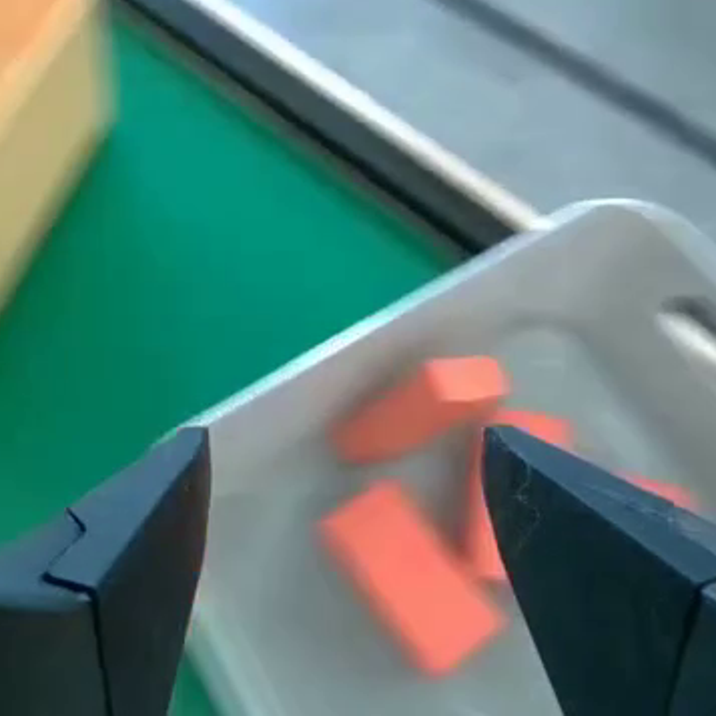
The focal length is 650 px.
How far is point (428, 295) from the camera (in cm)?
20.2
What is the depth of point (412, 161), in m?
0.308
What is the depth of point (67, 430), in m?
0.267
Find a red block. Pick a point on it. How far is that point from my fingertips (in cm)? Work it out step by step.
Where the fingertips would meet: at (364, 459), depth ≈ 10.9 cm
Red block: at (432, 606), depth ≈ 21.3 cm
Ahead = object depth - fingertip depth = 21.3 - 10.9 = 10.4 cm
Right of the fingertips ≈ 3.2 cm
Down from the fingertips ≈ 6.6 cm
Straight-line distance = √(ahead² + right² + down²) = √(10.4² + 3.2² + 6.6²) = 12.7 cm
